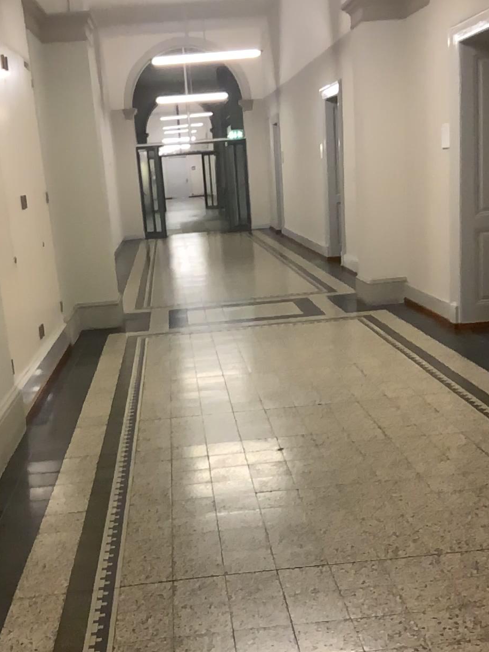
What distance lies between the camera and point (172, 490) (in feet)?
13.2

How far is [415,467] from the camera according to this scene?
4140mm

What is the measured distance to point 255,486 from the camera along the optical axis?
13.1ft

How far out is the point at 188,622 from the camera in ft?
9.34

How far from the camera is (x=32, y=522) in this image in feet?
12.3

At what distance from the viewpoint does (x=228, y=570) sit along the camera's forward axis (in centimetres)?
320

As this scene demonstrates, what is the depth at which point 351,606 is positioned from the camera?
9.46 ft

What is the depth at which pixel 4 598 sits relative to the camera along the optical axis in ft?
10.1
